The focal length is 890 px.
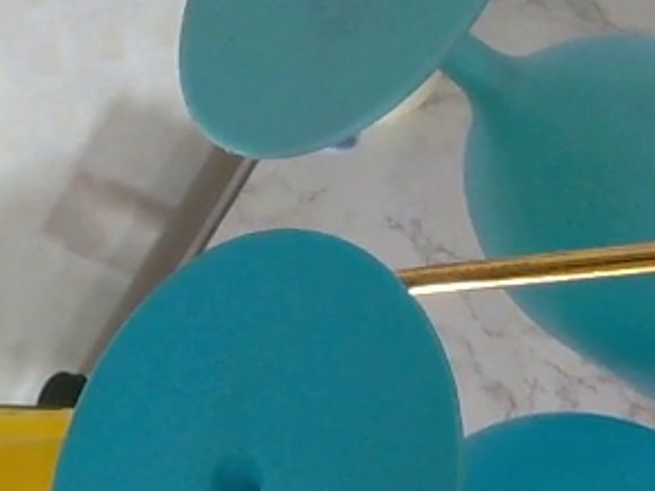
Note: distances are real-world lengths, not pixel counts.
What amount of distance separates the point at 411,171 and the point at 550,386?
0.175 m

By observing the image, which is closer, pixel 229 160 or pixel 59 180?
pixel 59 180

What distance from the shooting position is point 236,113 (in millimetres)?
151

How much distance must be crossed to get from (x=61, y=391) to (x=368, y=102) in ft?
1.499

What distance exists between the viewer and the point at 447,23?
5.00 inches

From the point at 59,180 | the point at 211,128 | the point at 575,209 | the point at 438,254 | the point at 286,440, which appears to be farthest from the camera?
the point at 59,180

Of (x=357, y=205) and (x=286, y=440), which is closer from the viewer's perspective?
(x=286, y=440)

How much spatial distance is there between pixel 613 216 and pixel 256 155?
0.277ft

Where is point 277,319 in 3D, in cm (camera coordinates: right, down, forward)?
(-0.7, 1.0, 12.3)

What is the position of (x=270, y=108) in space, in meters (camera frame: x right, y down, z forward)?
(-0.010, -0.022, 0.145)

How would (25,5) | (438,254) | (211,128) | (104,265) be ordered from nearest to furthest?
(211,128) < (438,254) < (25,5) < (104,265)

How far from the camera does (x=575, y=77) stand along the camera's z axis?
19.0 cm

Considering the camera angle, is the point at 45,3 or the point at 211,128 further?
the point at 45,3

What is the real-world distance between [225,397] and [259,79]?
58mm

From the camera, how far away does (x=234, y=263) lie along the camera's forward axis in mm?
131

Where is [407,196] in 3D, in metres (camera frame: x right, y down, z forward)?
(0.050, -0.031, 0.575)

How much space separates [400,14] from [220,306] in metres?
0.051

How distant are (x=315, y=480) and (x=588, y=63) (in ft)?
0.398

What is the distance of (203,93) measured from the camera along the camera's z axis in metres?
0.159

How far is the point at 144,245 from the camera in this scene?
0.735m

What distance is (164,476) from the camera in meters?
0.120

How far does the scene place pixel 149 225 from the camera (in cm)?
73.0

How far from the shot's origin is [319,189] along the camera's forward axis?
2.050ft
